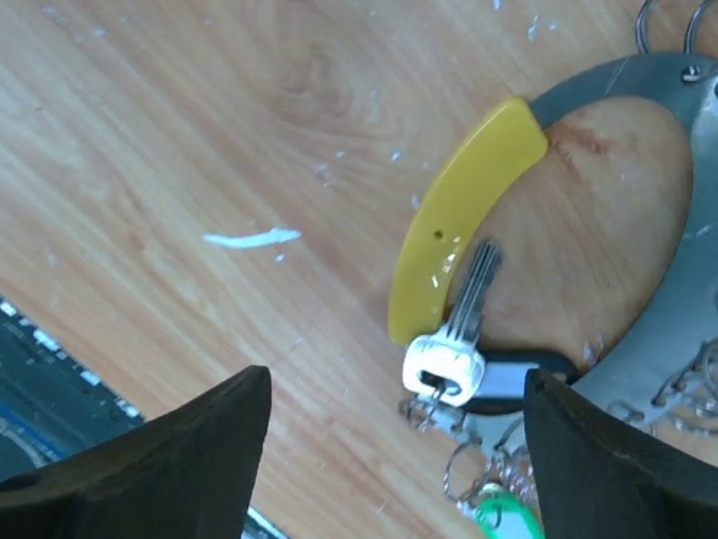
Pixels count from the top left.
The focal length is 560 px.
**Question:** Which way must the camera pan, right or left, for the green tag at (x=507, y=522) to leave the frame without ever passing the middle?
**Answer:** left

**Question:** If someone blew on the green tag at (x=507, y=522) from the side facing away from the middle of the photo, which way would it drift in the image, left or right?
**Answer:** left

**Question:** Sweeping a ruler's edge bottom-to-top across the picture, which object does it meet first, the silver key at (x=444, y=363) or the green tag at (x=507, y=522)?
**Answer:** the green tag

